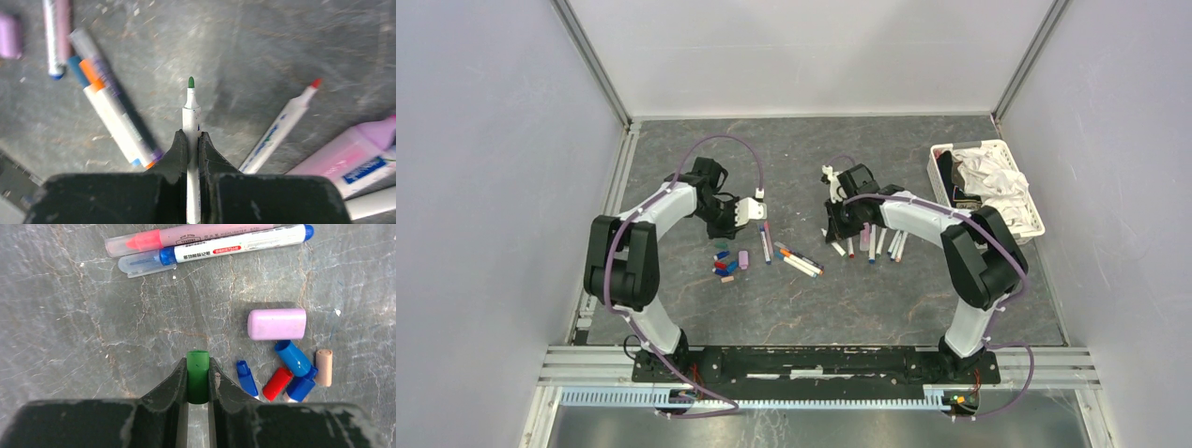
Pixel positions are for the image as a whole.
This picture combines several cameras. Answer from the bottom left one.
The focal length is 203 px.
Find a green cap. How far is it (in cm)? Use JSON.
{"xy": [198, 377], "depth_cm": 11.2}
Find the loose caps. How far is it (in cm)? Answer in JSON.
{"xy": [278, 383], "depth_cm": 17.7}
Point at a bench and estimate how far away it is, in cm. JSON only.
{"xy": [70, 317], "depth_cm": 17.2}
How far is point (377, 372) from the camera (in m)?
0.176
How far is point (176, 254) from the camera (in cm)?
13.8
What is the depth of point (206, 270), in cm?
15.1
